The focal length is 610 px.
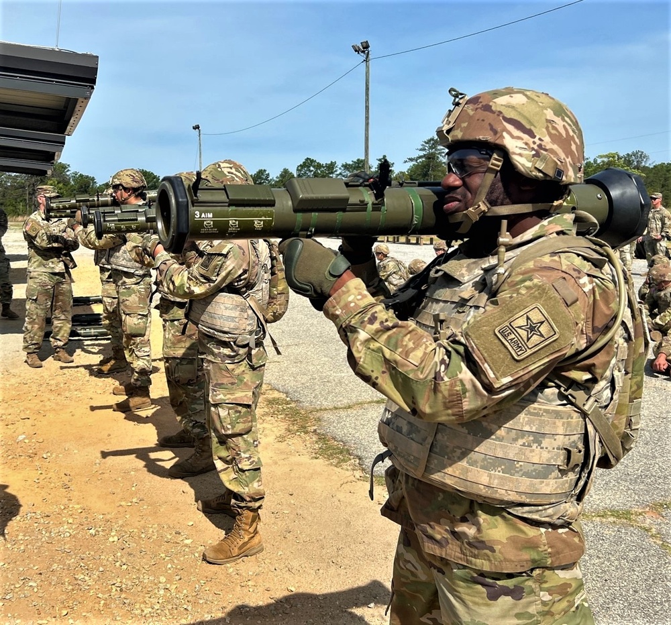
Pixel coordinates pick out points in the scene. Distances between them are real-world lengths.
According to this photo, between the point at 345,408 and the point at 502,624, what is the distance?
4750 mm

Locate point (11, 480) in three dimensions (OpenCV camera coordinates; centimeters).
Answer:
(-259, 134, 484)

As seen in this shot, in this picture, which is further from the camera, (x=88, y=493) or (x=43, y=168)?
(x=43, y=168)

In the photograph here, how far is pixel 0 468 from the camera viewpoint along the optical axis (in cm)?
509

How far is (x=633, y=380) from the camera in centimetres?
216

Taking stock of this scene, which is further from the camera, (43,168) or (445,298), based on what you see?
(43,168)

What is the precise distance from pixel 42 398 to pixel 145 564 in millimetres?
3966

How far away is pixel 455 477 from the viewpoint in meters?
1.87

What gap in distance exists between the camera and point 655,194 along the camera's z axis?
1170 cm

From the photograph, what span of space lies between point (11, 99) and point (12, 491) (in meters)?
4.09

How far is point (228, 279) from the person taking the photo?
397 cm

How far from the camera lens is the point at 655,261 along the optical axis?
386 inches

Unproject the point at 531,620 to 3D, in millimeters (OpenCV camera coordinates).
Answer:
(595, 938, 1844)

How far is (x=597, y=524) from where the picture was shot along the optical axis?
411 cm

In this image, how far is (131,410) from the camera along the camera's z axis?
655 cm

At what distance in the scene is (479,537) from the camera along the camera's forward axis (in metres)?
1.87

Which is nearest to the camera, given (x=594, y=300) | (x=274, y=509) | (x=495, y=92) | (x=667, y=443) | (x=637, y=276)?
(x=594, y=300)

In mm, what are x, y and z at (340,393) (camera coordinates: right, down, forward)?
(59, 948, 7109)

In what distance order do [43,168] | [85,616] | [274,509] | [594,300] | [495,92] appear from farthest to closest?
[43,168], [274,509], [85,616], [495,92], [594,300]

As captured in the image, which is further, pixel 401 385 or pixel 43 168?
pixel 43 168

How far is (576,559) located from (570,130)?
4.45ft

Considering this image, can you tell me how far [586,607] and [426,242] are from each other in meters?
32.8

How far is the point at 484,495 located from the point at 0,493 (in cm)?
419
